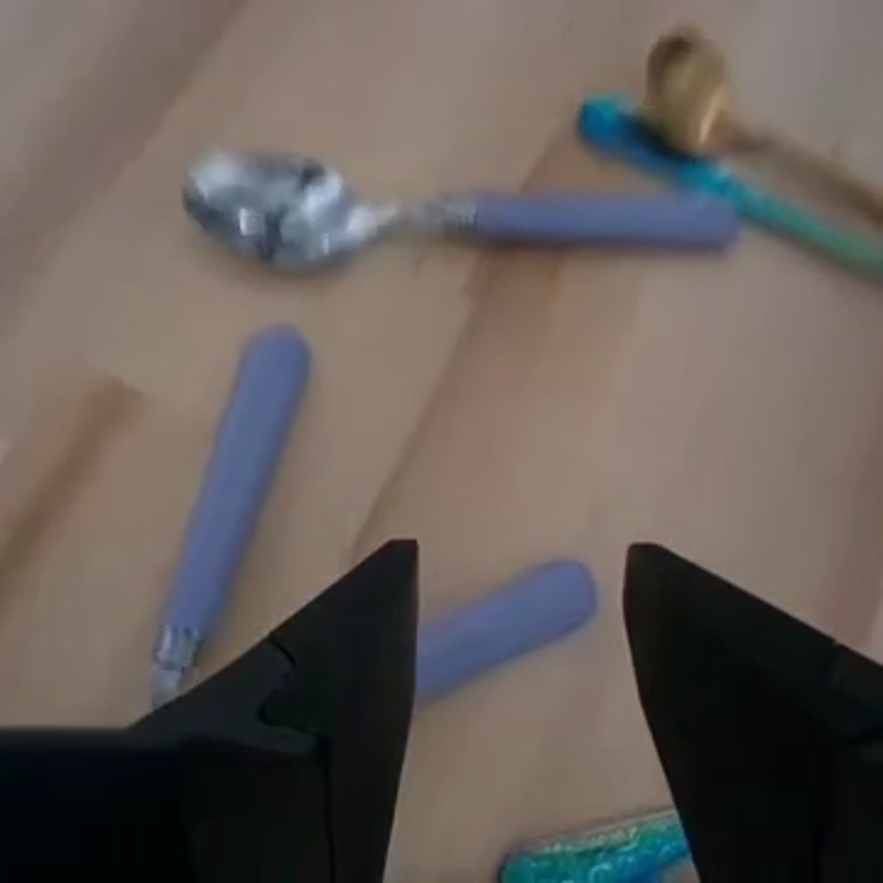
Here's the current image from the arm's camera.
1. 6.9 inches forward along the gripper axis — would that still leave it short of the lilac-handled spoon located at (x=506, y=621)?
no
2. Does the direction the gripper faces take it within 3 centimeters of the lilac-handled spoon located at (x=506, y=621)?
no
